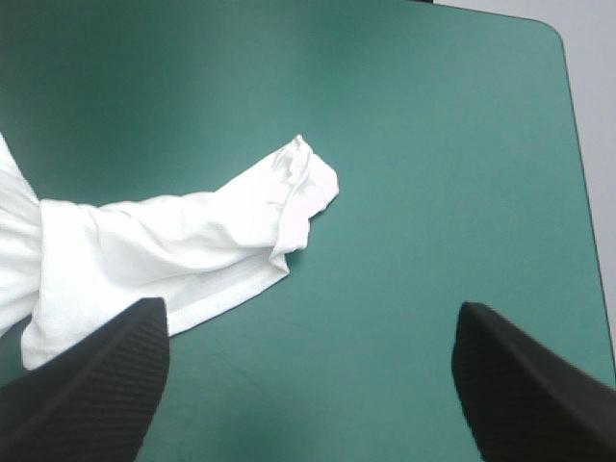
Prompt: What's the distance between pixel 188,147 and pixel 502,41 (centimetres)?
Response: about 39.0 cm

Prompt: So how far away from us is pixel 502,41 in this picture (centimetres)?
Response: about 57.0 cm

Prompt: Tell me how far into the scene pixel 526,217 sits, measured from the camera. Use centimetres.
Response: about 47.2 cm

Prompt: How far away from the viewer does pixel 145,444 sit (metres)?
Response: about 0.356 m

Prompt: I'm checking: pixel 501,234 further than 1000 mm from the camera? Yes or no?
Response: no

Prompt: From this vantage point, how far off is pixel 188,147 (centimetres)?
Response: about 46.6 cm

